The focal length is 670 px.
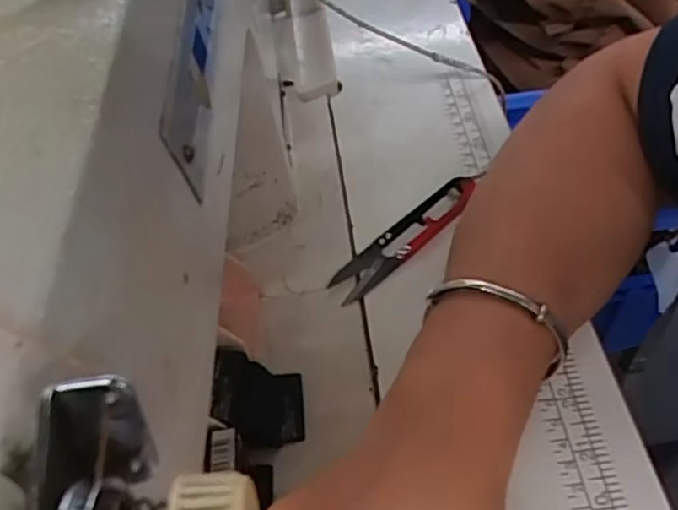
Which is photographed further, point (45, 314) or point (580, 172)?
point (580, 172)

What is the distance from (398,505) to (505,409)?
0.061m

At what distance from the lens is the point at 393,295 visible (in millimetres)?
357

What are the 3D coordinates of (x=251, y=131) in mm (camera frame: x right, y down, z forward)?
(-43, -60, 326)

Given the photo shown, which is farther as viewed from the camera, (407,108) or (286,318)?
(407,108)

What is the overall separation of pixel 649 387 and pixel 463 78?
0.840 meters

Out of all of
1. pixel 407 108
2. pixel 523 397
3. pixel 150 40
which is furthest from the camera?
pixel 407 108

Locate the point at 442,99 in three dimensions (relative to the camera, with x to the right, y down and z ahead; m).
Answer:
(0.071, -0.106, 0.457)

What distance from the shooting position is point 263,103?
323 millimetres

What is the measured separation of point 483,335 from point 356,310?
0.096m

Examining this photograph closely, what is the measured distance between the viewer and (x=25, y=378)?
8.9 centimetres

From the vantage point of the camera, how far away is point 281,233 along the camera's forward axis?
15.28 inches

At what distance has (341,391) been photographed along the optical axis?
32.6 cm

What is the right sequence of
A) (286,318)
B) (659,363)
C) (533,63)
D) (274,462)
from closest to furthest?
1. (274,462)
2. (286,318)
3. (533,63)
4. (659,363)

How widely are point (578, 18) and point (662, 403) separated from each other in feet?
2.506

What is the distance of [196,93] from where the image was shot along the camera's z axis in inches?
6.77

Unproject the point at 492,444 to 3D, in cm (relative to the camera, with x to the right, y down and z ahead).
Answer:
(5.7, 7.0, 24.8)

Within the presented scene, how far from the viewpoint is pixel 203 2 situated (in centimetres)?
19.3

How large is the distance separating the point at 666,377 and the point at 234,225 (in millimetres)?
959

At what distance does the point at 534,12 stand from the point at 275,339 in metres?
0.444

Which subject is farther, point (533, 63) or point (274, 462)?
point (533, 63)

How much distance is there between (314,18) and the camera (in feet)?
1.322

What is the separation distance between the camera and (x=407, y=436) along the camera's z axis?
24.7 centimetres
